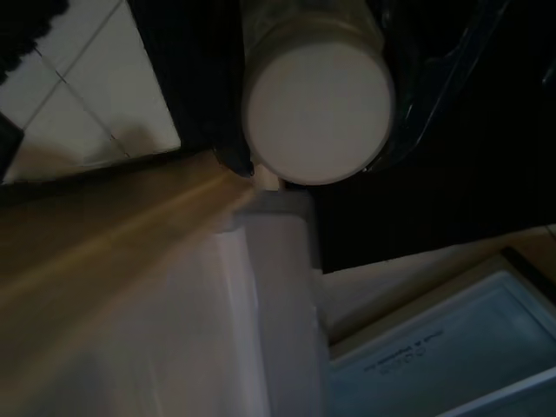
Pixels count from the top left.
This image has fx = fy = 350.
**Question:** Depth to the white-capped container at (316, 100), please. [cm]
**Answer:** Approximately 6.7 centimetres

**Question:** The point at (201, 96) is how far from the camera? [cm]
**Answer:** Approximately 6.9 centimetres

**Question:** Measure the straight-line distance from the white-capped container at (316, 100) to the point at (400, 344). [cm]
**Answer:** Approximately 67.8 centimetres

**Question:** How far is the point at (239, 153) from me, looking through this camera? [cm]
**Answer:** Approximately 8.1 centimetres

